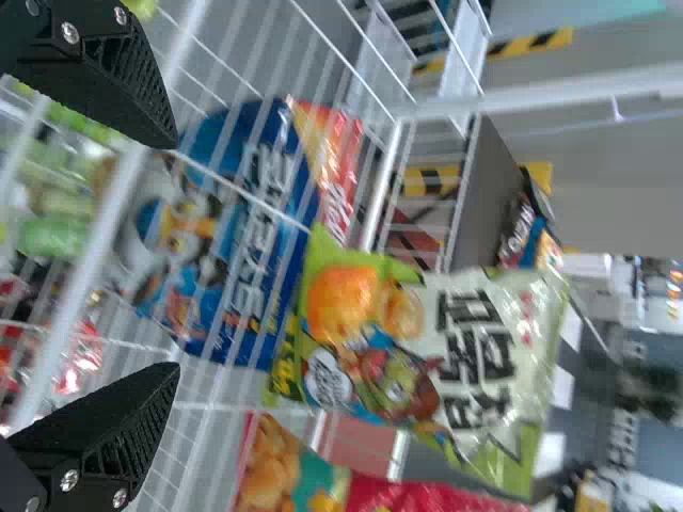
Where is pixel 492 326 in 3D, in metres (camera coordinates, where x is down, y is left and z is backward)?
(0.055, -0.109, -0.314)

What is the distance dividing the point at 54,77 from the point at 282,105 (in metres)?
0.301

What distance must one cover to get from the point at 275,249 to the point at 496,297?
20.3cm

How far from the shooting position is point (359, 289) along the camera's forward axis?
0.341 meters

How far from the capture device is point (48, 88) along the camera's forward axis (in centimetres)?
11.7

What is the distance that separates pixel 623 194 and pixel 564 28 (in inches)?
29.37

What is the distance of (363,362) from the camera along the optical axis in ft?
1.047

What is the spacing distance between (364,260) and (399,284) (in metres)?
0.038

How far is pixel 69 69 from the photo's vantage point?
0.355ft

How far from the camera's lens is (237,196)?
0.407 meters

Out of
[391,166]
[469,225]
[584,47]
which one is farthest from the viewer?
[584,47]

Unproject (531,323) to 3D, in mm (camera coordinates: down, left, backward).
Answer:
(53, -140, -316)

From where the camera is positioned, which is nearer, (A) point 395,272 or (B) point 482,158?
(A) point 395,272

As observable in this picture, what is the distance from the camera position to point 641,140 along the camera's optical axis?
1.359m

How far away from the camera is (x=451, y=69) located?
62.01 inches

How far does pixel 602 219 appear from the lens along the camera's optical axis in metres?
1.652

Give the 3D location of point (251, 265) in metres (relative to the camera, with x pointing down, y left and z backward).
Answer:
(0.011, 0.090, -0.399)

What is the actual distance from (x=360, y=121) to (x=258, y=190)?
5.20 inches

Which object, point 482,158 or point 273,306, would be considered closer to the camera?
point 273,306

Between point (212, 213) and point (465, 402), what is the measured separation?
28.3cm

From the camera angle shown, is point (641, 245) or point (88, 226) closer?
point (88, 226)

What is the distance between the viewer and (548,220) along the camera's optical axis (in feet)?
4.588

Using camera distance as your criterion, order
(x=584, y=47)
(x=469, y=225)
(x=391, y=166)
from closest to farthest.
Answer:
(x=391, y=166), (x=469, y=225), (x=584, y=47)
